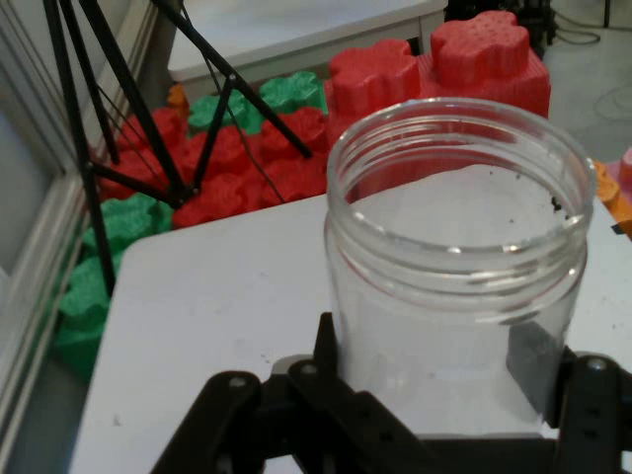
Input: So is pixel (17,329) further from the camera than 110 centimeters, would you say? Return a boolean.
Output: False
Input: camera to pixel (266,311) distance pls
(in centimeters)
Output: 68.8 centimeters.
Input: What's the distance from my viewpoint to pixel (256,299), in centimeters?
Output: About 70.7 centimeters from the camera.
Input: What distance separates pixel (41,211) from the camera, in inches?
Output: Around 39.2 inches.
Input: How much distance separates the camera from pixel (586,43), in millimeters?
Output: About 2171 millimeters from the camera.
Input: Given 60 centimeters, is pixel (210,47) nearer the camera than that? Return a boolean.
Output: False
